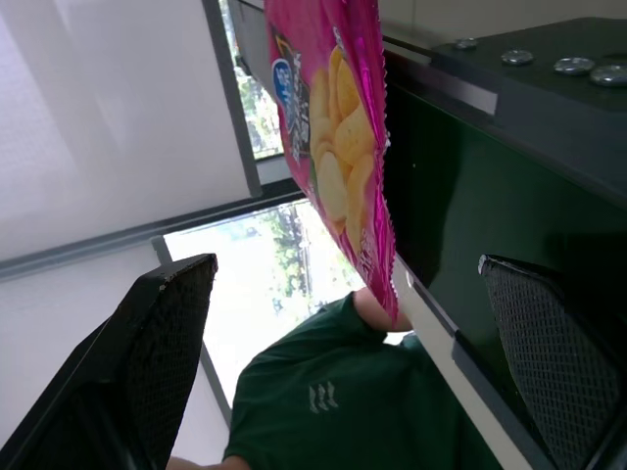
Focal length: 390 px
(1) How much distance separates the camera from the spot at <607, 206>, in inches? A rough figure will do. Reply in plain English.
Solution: The estimated depth of the spot at <607, 206> from the camera is 3 inches.
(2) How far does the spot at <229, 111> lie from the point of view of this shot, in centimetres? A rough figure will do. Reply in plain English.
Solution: The spot at <229, 111> sits 76 centimetres from the camera.
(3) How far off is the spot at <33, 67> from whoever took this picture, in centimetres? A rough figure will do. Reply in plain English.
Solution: Seen from the camera, the spot at <33, 67> lies at a depth of 66 centimetres.
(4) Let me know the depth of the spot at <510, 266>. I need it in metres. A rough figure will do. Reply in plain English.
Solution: Looking through the camera, the spot at <510, 266> is about 0.09 metres away.
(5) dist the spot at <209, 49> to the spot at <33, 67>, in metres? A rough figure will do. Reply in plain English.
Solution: As the crow flies, the spot at <209, 49> to the spot at <33, 67> is 0.30 metres.
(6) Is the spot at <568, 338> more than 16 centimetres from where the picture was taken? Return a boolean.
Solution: False
